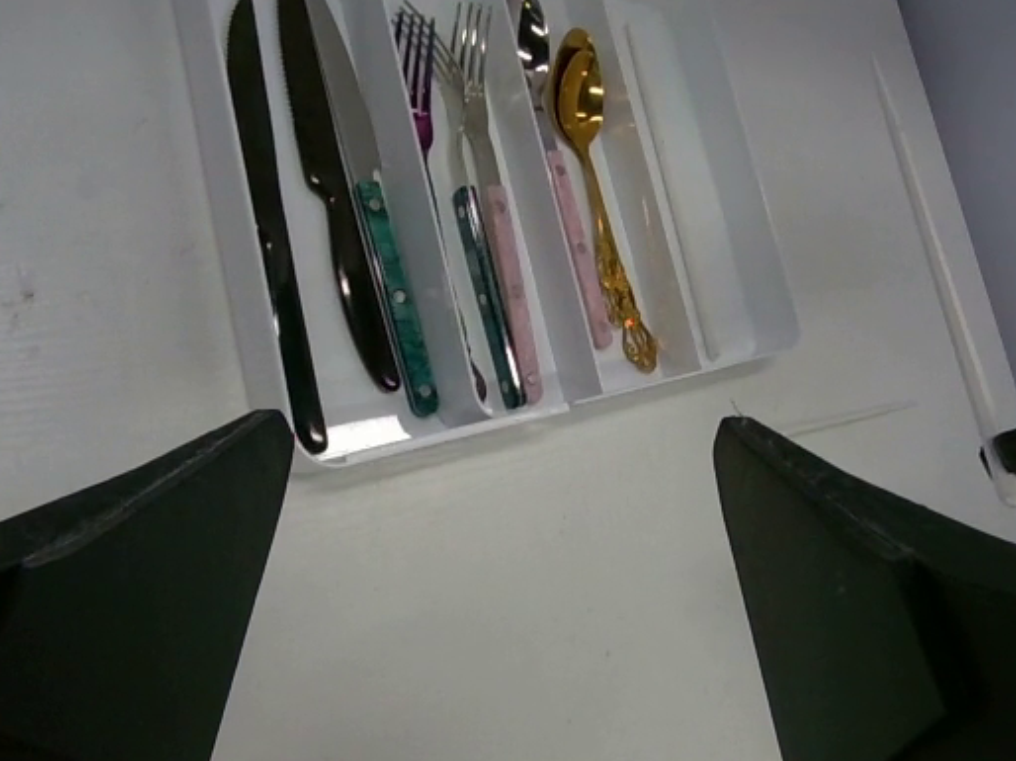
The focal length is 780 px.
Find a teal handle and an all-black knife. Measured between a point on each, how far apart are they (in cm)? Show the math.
Teal handle: pixel (406, 321), depth ≈ 36.4 cm
All-black knife: pixel (248, 84), depth ≈ 34.8 cm
Offset in the image plane ≈ 12.7 cm
Depth offset = 36.4 - 34.8 = 1.6 cm
Total distance = sqrt(offset in the image plane^2 + depth offset^2) = sqrt(12.7^2 + 1.6^2) = 12.8 cm
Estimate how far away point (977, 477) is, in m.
0.67
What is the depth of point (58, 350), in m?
0.28
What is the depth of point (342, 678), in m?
0.32
